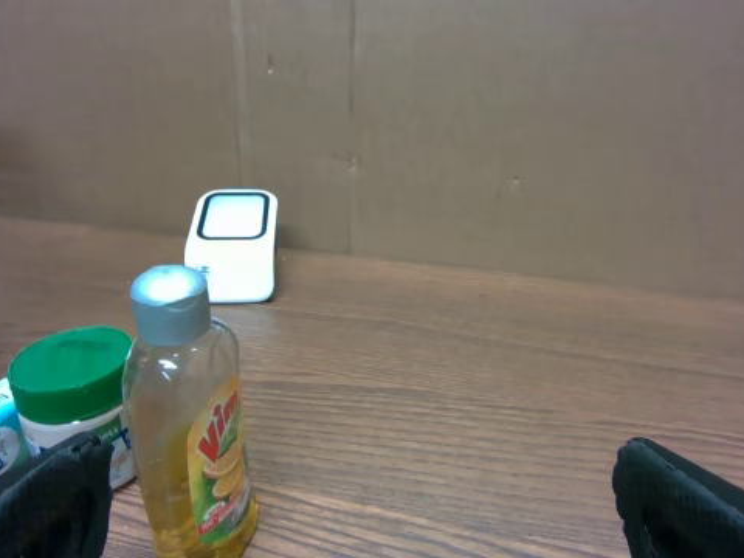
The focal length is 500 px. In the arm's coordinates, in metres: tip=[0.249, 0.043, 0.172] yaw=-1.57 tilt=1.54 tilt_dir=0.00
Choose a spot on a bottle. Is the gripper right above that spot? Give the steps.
Bottle: at (182, 388)
Spot straight below the gripper: below the image
Offset right in the image ≈ -0.081 m
Offset up in the image ≈ 0.100 m
Image right, in the arm's axes = (cos(yaw), sin(yaw)) = (cos(-1.57), sin(-1.57)) = (0.001, -1.000)
Image up, in the arm's axes = (-sin(yaw), cos(yaw)) = (1.000, 0.001)
Move = offset right × image right + offset up × image up = -0.081 × (0.001, -1.000) + 0.100 × (1.000, 0.001) = (0.100, 0.081) m
Goal = tip + move = (0.249, 0.043) + (0.100, 0.081) = (0.349, 0.124) m
Length of the move = √(0.100² + 0.081²) = 0.129 m
Lined up (within 0.02 m)? 0.129 ≥ 0.02, so no
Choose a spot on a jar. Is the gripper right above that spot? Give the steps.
Jar: at (67, 369)
Spot straight below the gripper: below the image
Offset right in the image ≈ -0.170 m
Offset up in the image ≈ 0.157 m
Image right, in the arm's axes = (cos(yaw), sin(yaw)) = (cos(-1.57), sin(-1.57)) = (0.001, -1.000)
Image up, in the arm's axes = (-sin(yaw), cos(yaw)) = (1.000, 0.001)
Move = offset right × image right + offset up × image up = -0.170 × (0.001, -1.000) + 0.157 × (1.000, 0.001) = (0.157, 0.170) m
Goal = tip + move = (0.249, 0.043) + (0.157, 0.170) = (0.406, 0.213) m
Length of the move = √(0.157² + 0.170²) = 0.231 m
Lined up (within 0.02 m)? 0.231 ≥ 0.02, so no
